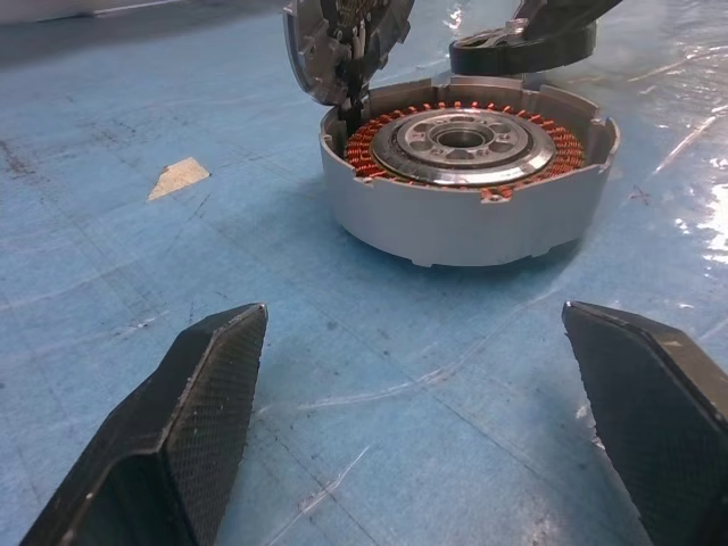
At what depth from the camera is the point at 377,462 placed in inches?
3.80

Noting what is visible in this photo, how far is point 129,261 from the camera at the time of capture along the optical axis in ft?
0.498

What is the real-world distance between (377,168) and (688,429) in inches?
4.18

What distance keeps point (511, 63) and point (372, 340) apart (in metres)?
0.205

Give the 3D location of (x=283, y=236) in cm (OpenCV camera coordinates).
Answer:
(-2.9, -1.4, 15.9)

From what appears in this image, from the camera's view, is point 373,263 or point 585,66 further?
point 585,66

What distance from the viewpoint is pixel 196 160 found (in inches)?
8.21

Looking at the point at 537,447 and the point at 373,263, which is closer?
the point at 537,447

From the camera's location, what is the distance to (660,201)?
169mm

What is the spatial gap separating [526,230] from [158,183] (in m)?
0.154

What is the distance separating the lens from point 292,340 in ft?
0.400

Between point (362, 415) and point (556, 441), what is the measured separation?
0.142ft

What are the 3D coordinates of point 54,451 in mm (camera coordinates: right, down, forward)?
(-70, 39, 100)

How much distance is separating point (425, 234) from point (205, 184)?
0.111 m

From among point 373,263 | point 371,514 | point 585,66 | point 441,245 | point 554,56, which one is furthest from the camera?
point 585,66

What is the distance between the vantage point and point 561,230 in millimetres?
129

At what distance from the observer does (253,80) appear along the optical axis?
302mm

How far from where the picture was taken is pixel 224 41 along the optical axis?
0.395 meters

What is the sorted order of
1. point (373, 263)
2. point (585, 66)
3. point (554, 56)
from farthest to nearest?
1. point (585, 66)
2. point (554, 56)
3. point (373, 263)

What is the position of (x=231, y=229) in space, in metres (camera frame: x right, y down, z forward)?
(-0.049, -0.017, 0.164)

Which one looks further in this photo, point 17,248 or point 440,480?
point 17,248

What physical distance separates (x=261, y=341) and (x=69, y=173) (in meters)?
0.166

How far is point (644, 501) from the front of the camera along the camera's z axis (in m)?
0.075
